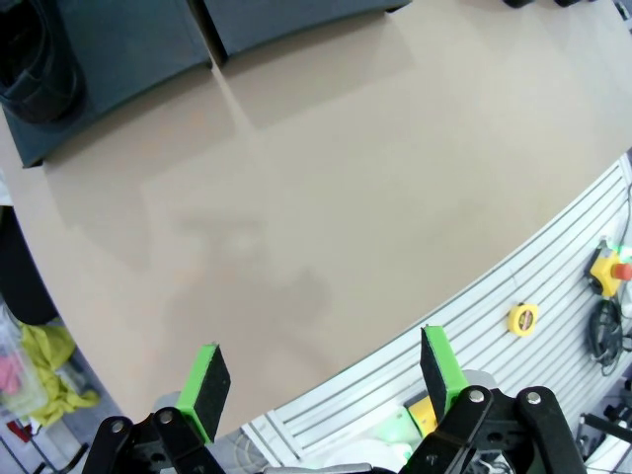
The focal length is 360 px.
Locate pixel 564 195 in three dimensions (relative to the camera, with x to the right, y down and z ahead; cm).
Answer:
(36.9, -7.3, 44.6)

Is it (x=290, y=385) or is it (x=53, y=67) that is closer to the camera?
(x=53, y=67)

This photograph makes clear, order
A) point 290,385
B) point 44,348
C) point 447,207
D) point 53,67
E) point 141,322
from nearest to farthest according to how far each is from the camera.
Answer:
point 53,67, point 141,322, point 290,385, point 447,207, point 44,348

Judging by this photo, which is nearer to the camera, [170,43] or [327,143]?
[170,43]

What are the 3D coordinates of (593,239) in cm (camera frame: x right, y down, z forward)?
(61.2, -0.9, 63.0)

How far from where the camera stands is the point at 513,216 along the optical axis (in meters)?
0.426

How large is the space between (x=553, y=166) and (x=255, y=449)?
0.653 m

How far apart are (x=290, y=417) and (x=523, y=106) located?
1.920 feet

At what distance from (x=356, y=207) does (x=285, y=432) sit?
376 mm

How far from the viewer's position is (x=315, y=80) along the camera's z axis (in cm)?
37.0

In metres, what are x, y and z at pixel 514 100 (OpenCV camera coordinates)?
(0.276, -0.201, 0.424)

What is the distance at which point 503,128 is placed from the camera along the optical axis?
0.420 meters

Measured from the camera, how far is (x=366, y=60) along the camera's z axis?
1.250 ft

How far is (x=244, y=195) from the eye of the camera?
0.361 m

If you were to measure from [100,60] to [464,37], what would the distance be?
0.444 meters

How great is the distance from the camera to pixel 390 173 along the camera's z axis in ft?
1.280

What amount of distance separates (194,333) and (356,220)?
212 mm

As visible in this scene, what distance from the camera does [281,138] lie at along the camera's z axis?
14.41 inches

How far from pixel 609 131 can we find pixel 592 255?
0.945 feet

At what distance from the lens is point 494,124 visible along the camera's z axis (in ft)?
1.368

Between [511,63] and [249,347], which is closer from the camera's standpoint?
[249,347]

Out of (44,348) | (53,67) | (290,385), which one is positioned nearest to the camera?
(53,67)

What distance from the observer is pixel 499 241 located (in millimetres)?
422
